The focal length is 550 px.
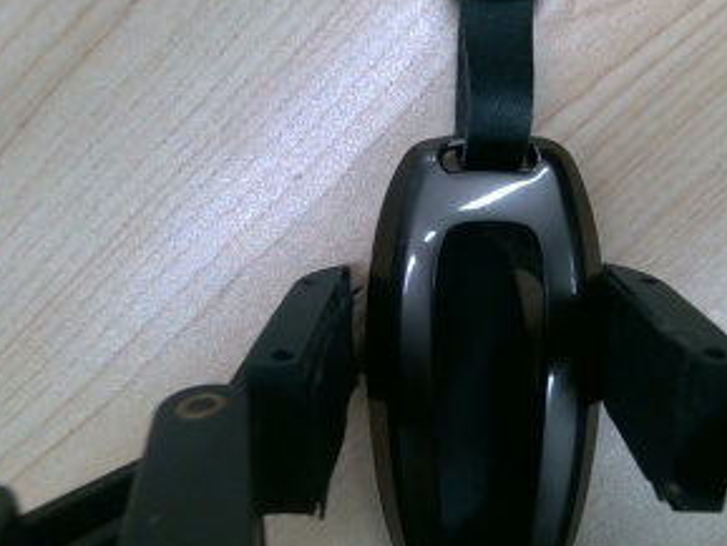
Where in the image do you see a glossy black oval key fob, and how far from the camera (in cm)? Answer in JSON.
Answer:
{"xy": [481, 378], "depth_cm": 8.4}

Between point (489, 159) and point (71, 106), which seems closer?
point (489, 159)

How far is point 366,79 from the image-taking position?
103 mm

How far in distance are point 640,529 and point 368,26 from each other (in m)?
0.116

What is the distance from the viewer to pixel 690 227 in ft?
0.327

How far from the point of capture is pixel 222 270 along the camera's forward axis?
0.366ft

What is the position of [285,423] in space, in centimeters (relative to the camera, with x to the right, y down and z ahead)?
(-1.0, 1.9, 7.1)

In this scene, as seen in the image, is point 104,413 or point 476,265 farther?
point 104,413

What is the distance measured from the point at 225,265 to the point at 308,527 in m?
0.058

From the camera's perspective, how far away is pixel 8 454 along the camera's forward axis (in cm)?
12.2

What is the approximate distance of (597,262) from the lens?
82mm

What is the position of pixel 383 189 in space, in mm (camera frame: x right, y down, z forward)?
(4, -16, 106)

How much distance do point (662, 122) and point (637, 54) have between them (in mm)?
13

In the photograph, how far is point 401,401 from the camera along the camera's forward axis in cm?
8.3

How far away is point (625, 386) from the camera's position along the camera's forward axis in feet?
0.254

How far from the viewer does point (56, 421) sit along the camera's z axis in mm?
120

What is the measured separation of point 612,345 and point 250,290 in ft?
0.224
